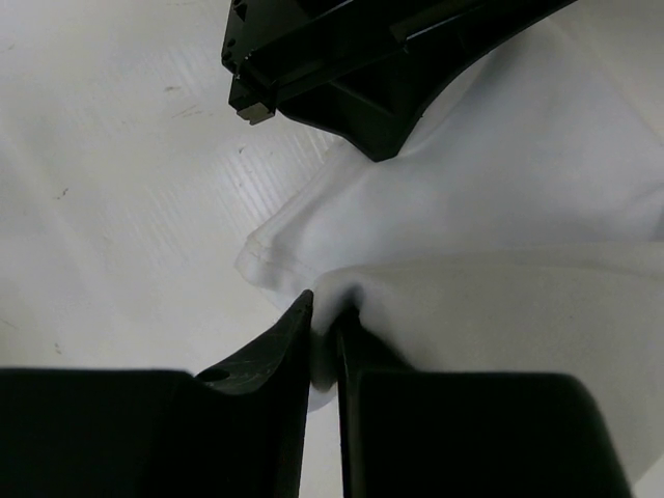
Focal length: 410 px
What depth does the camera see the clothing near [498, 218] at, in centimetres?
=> 19.6 centimetres.
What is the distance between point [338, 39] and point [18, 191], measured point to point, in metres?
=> 0.264 metres.
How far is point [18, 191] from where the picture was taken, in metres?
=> 0.260 metres.
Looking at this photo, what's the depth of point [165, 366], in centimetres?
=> 27.5 centimetres.
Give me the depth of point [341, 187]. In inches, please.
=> 8.1 inches.
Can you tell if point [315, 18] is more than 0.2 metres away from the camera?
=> No.
